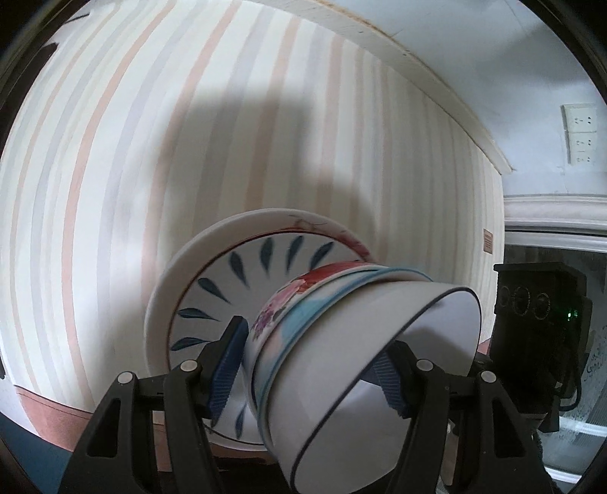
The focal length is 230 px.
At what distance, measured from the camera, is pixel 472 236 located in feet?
1.281

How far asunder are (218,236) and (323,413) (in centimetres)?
12.3

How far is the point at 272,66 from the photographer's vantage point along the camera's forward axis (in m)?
0.190

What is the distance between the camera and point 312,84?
8.35 inches

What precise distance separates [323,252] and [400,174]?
179 millimetres

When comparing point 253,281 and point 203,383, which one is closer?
point 203,383

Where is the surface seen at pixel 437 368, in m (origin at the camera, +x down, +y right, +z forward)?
(0.041, 0.050, 0.071)

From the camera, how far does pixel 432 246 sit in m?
0.321

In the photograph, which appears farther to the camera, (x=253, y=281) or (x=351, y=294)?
(x=253, y=281)

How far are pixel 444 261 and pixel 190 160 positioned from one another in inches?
15.03

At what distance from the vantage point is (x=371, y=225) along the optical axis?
262 millimetres

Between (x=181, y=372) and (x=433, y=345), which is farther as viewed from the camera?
(x=433, y=345)

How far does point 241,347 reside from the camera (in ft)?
0.336

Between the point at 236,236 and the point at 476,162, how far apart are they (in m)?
0.543

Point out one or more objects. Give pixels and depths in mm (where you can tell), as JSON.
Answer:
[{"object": "striped cloth", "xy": [151, 152], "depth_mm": 155}, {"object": "wall socket", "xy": [580, 137]}]

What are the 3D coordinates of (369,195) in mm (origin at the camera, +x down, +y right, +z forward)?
(-74, 73, 257)

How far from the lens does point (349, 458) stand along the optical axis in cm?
9.9

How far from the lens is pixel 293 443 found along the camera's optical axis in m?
0.061
